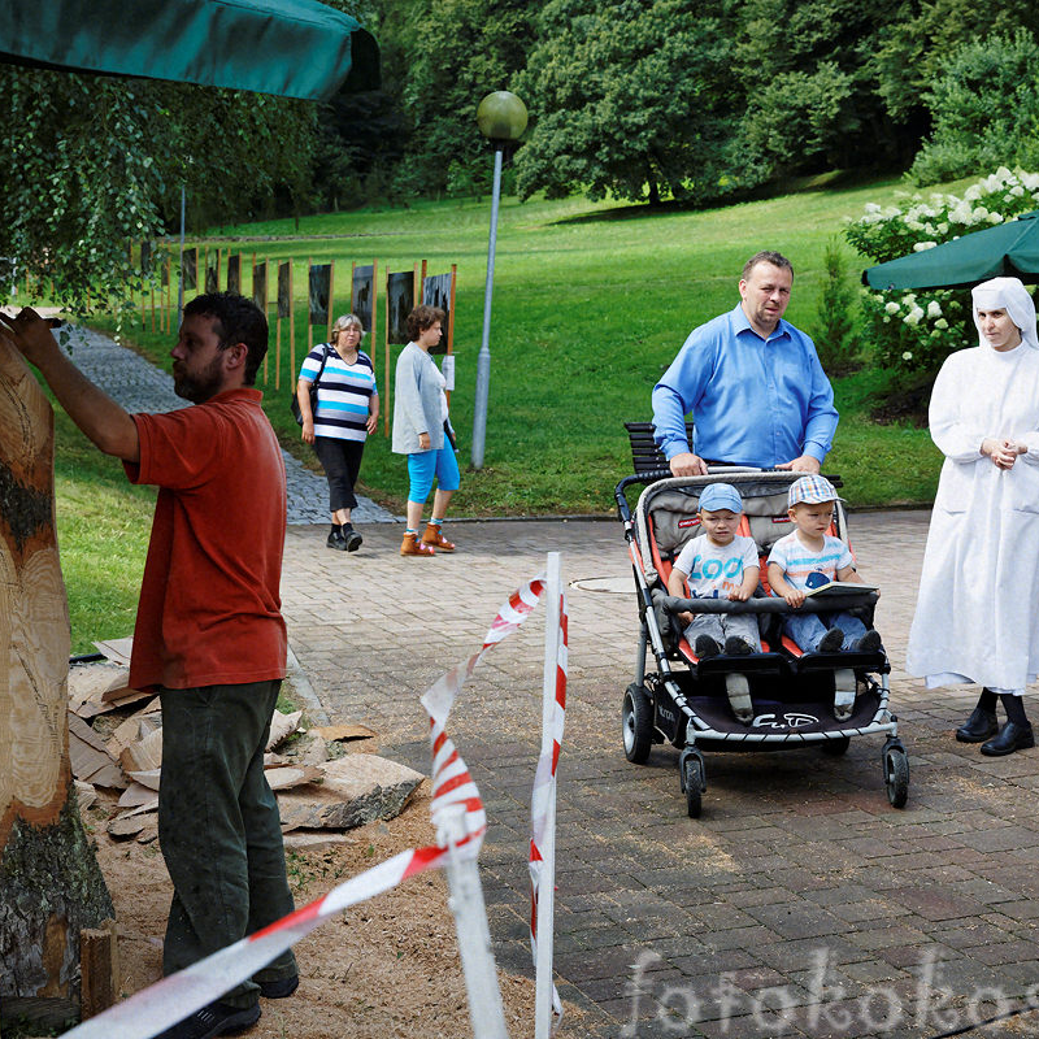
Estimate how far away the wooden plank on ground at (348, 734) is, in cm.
662.5
